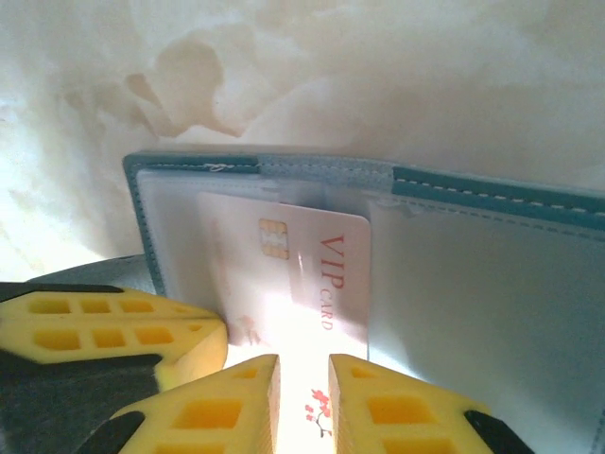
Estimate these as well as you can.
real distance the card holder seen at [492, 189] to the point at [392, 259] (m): 0.028
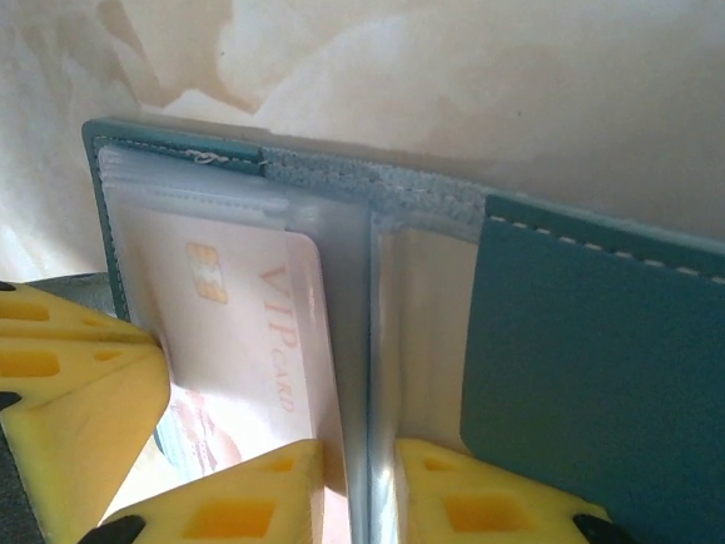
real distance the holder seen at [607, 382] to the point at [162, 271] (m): 0.085
